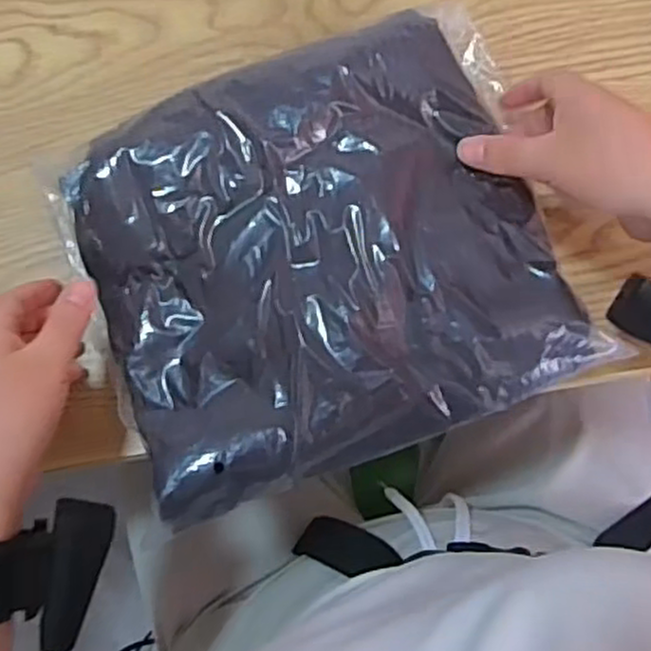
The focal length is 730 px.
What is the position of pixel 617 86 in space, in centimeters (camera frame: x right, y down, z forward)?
(18.8, -15.4, 47.0)

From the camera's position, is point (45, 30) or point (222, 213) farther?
point (45, 30)

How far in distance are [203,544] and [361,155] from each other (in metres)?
0.352

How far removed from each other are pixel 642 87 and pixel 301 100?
229mm

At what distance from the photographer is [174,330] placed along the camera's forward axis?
411mm

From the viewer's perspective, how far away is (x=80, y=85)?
475 mm

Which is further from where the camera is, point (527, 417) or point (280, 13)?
point (527, 417)

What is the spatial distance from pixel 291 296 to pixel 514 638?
197 mm

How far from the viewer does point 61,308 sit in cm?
38.1

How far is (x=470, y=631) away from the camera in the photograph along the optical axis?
27.9cm

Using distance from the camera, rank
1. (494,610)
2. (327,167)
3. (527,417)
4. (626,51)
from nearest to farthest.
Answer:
(494,610) < (327,167) < (626,51) < (527,417)

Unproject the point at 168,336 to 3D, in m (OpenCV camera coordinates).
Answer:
(-0.088, 0.006, 0.410)

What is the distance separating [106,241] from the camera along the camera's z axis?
0.411 meters

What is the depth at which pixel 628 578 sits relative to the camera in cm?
28.0

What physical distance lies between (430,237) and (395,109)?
76 millimetres

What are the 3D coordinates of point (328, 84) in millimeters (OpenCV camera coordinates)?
(2, -133, 402)

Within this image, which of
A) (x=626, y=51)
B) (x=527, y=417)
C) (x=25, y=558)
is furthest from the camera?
(x=527, y=417)

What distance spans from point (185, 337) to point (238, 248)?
0.058 m

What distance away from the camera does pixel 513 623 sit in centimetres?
27.4

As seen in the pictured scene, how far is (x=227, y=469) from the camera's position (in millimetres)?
377

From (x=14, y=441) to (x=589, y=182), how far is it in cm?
30.6

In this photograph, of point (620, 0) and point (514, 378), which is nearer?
point (514, 378)

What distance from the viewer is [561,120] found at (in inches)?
14.87
